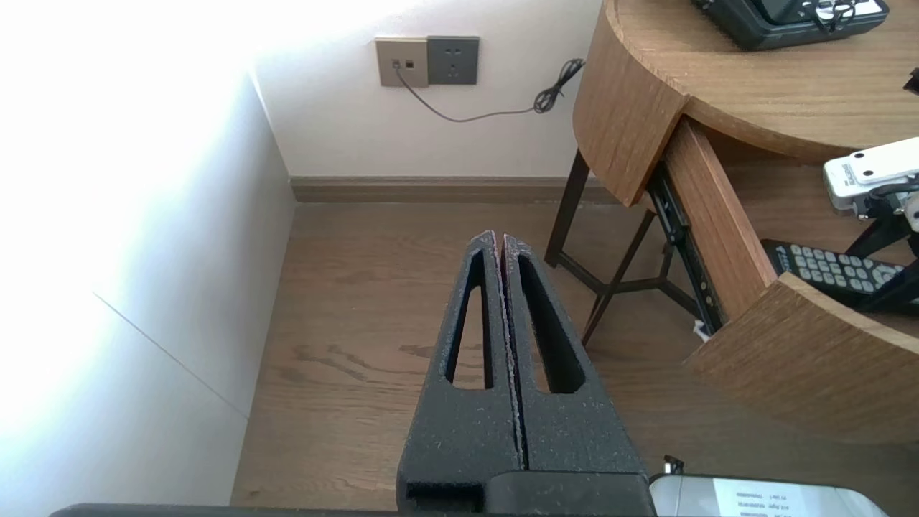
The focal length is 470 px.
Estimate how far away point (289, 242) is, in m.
1.038
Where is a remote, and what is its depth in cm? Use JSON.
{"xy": [847, 277], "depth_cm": 40.9}
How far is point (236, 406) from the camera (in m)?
0.777
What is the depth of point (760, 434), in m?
0.806
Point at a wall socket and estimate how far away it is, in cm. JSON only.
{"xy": [403, 51], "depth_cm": 79.3}
